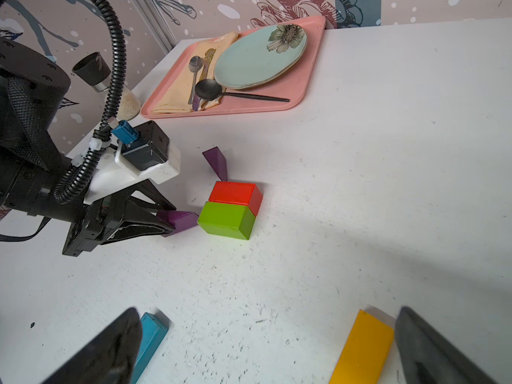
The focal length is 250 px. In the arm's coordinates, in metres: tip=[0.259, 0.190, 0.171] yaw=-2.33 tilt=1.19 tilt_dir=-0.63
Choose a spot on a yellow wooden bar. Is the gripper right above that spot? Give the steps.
Yellow wooden bar: at (358, 360)
Where the gripper would land: (327, 368)
Error right in the picture ≈ 0.027 m
Error up in the picture ≈ 0.004 m
Picture right, in the arm's axes = (cos(yaw), sin(yaw)) = (cos(-2.33), sin(-2.33)) = (-0.688, -0.725)
Picture up, in the arm's axes = (-sin(yaw), cos(yaw)) = (0.725, -0.688)
Move = error right × picture right + error up × picture up = 0.027 × (-0.688, -0.725) + 0.004 × (0.725, -0.688) = (-0.016, -0.022) m
Target = tip + move = (0.259, 0.190) + (-0.016, -0.022) = (0.243, 0.168) m
Length of the move = √((-0.016)² + (-0.022)²) = 0.027 m
Lined up (within 0.02 m)? 0.027 ≥ 0.02, so no
